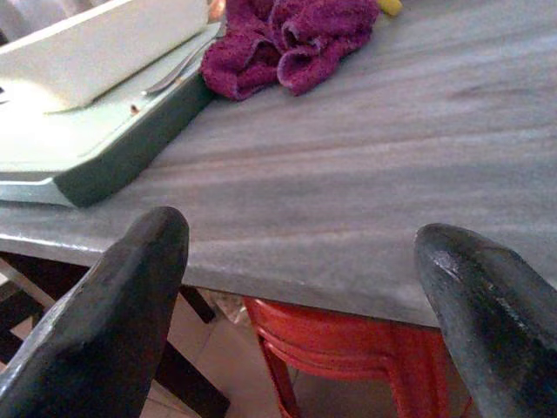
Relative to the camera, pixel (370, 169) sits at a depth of 14.8 centimeters.
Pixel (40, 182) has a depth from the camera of 19.1 centimeters.
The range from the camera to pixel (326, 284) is 11.5 centimeters.
